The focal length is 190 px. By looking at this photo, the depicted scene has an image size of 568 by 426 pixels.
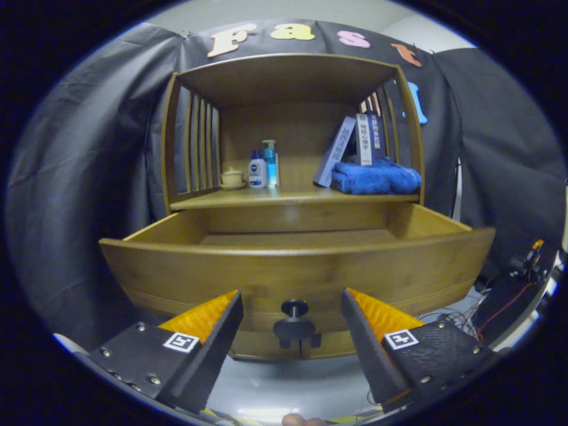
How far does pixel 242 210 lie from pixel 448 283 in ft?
1.409

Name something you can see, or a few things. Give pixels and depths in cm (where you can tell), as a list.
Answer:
- top board [289, 74]
- blue pump bottle [270, 163]: 62.8 cm
- countertop shelf [289, 197]: 35.8 cm
- folded blue towel [376, 177]: 33.3 cm
- pale tabletop [289, 387]
- small cream lidded pot [232, 177]: 59.3 cm

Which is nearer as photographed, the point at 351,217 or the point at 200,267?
the point at 200,267

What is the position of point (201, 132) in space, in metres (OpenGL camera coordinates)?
(-0.259, 0.289, -0.517)

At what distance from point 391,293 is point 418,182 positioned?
0.287 metres

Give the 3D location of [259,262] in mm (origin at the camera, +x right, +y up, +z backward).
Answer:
(-20, -46, -152)

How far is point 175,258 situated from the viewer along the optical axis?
6.28 inches

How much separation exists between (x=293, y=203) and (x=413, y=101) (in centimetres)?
38.7

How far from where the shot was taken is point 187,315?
3.75 inches

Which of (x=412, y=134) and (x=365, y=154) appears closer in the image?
(x=412, y=134)

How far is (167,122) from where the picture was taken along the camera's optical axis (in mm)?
328

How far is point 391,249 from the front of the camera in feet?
0.469

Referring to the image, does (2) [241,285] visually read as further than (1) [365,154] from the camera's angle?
No

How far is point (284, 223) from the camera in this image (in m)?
0.458

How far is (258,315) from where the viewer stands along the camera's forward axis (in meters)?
0.165

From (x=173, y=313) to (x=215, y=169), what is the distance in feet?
1.912

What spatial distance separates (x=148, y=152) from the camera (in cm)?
66.5

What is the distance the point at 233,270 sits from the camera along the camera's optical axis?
156 millimetres
